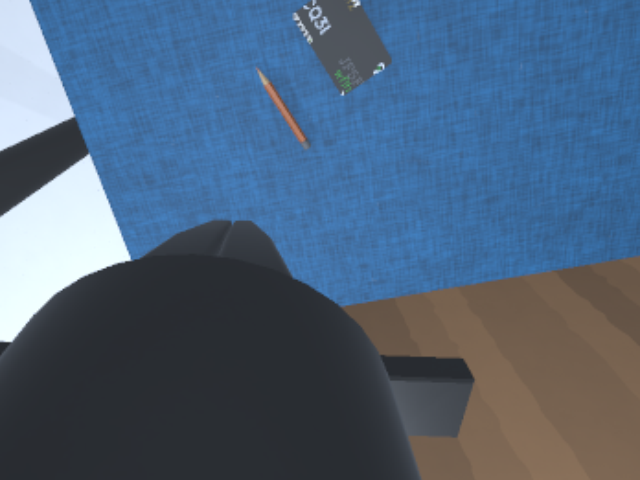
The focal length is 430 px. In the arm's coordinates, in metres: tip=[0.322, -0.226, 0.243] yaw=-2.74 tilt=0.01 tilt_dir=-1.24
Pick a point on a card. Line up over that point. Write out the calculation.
Card: at (342, 35)
Going straight down, the gripper lands at: (260, 93)
Offset right in the image ~ 0.072 m
Offset up in the image ~ 0.053 m
Image right, in the arm's axes = (cos(yaw), sin(yaw)) = (cos(-2.74), sin(-2.74)) = (-0.920, -0.391)
Image up, in the arm's axes = (-sin(yaw), cos(yaw)) = (0.391, -0.920)
Move = offset right * image right + offset up * image up = 0.072 * (-0.920, -0.391) + 0.053 * (0.391, -0.920) = (-0.046, -0.077) m
Target = tip + move = (0.322, -0.226) + (-0.046, -0.077) = (0.276, -0.303) m
Distance to move = sqrt((-0.046)**2 + (-0.077)**2) = 0.090 m
Lined up to begin with (within 0.02 m)? 0.090 >= 0.02, so no
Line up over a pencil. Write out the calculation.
Pencil: at (284, 111)
Going straight down, the gripper lands at: (260, 93)
Offset right in the image ~ 0.023 m
Offset up in the image ~ -0.015 m
Image right, in the arm's axes = (cos(yaw), sin(yaw)) = (cos(-2.74), sin(-2.74)) = (-0.920, -0.391)
Image up, in the arm's axes = (-sin(yaw), cos(yaw)) = (0.391, -0.920)
Move = offset right * image right + offset up * image up = 0.023 * (-0.920, -0.391) + (-0.015) * (0.391, -0.920) = (-0.027, 0.005) m
Target = tip + move = (0.322, -0.226) + (-0.027, 0.005) = (0.295, -0.221) m
Distance to move = sqrt((-0.027)**2 + 0.005**2) = 0.027 m
Lined up to begin with (within 0.02 m)? 0.027 >= 0.02, so no
